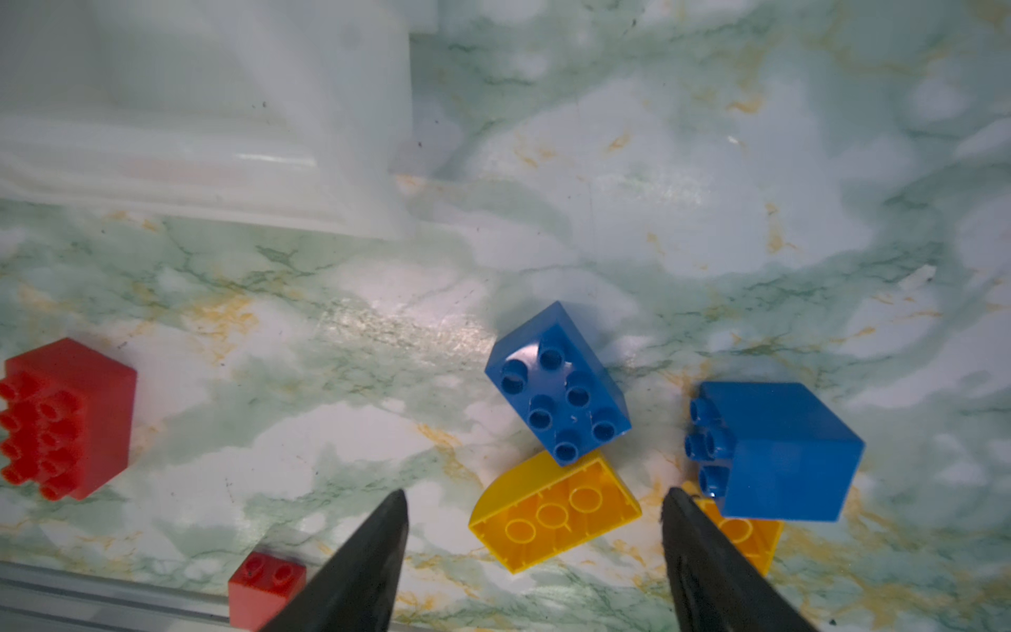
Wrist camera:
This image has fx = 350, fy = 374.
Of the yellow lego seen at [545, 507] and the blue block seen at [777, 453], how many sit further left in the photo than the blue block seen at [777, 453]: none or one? one
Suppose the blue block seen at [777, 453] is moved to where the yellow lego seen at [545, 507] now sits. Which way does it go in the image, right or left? left
